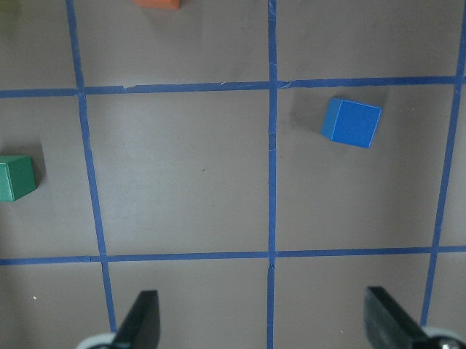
Operator: In the horizontal range covered by the blue block at 350,123 and the green block at 17,174, is the green block at 17,174 at the left or right end?
Robot: left
Operator: Which side edge of the image is the green block at 17,174 not nearer to than the blue block at 350,123, right or left?
Robot: right
